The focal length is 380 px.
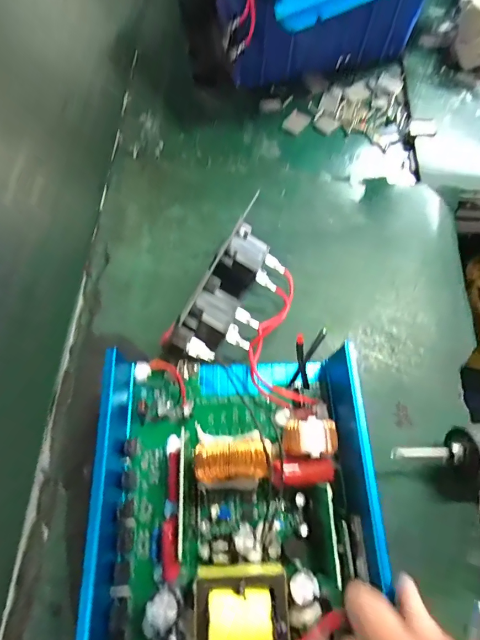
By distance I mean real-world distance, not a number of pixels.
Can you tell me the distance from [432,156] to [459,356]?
0.911 ft

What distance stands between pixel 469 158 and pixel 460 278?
0.207 m

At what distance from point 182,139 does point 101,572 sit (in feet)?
1.118

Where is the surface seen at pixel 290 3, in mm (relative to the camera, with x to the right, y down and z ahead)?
(38, -241, 288)

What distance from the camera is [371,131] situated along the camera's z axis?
36.2cm

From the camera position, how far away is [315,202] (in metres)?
0.328

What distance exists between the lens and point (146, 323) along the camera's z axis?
28.5 centimetres

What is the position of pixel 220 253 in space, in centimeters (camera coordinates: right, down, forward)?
(-1.4, -4.8, 27.1)

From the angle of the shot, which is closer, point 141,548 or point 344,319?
point 141,548

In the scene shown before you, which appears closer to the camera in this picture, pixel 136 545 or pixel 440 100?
pixel 136 545

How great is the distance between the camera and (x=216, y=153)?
1.158ft

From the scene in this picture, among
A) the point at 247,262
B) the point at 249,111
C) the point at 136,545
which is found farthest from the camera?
the point at 249,111

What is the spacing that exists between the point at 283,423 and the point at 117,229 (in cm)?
20.7

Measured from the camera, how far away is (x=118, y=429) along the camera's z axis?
228 millimetres

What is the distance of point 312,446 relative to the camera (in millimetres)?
207

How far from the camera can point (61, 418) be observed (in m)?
0.257

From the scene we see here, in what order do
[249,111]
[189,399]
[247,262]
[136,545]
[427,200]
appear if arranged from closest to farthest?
1. [136,545]
2. [189,399]
3. [247,262]
4. [427,200]
5. [249,111]

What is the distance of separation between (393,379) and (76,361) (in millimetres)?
237

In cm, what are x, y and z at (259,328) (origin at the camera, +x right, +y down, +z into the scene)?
(1.4, 0.6, 26.7)

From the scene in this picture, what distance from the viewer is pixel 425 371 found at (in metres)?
0.285

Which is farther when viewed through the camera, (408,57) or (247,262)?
(408,57)

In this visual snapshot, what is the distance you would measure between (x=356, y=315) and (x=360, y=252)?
56 millimetres

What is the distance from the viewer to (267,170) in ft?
1.126
